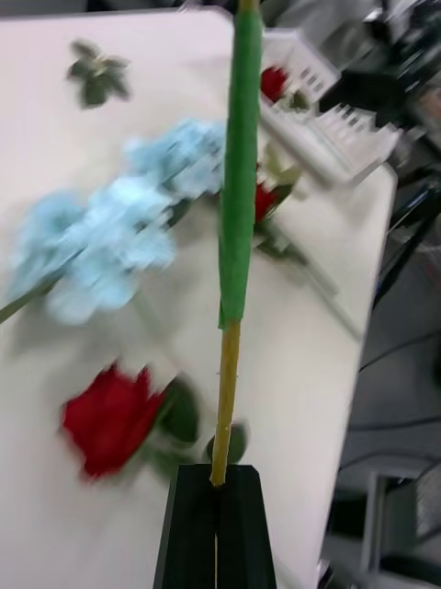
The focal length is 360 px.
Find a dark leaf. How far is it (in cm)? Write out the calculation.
Location: (179, 414)
Edge pixels: (175, 437), (187, 385)
Size in pixels = sqrt((187 - 175)^2 + (437 - 385)^2) = 53 px
Physical size: about 5.1 cm
Distance from the camera = focal length * physical size / size in pixels = 360 * 5.1 / 53 = 34.6 cm
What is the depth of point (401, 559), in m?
0.539
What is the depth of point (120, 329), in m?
0.369
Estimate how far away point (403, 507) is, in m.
0.596
